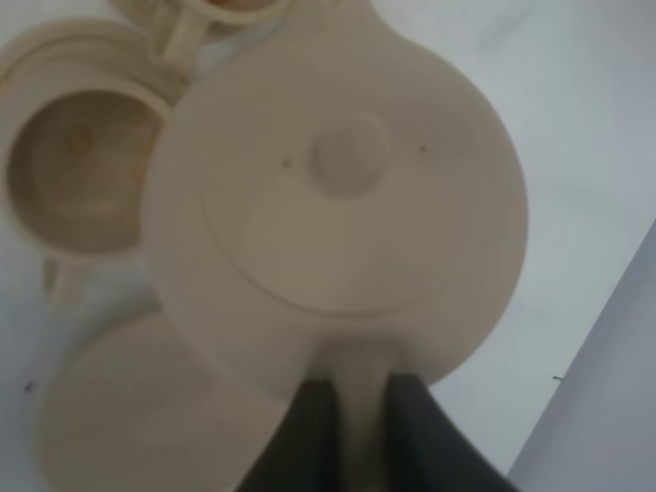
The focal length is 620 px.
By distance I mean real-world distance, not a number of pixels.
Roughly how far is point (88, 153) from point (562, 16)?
0.744ft

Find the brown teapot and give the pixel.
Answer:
[338,205]

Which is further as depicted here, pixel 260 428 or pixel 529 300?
pixel 529 300

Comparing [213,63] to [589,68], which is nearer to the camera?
[213,63]

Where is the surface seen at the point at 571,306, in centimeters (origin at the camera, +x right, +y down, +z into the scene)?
(15.4, 3.9, 40.2)

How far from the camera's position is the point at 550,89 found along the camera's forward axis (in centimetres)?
31.7

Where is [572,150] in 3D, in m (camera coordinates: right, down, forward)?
(0.132, -0.052, 0.343)

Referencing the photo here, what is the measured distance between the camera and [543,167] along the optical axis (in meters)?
0.337

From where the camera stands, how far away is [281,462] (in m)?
0.086

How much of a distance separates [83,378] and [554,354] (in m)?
0.297

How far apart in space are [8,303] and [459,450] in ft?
0.616

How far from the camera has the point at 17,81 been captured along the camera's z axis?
0.629 ft

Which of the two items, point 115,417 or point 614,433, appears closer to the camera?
point 115,417

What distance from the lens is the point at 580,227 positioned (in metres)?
0.374

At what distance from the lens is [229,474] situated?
0.293 meters

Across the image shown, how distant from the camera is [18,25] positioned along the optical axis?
190mm

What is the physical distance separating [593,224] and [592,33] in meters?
0.116

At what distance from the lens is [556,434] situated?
1.458 ft
